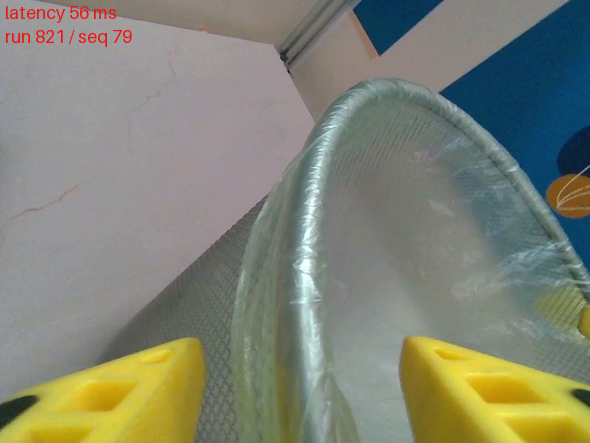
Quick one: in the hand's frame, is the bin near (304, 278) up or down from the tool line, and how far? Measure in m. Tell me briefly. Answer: I'd say 0.021 meters up.
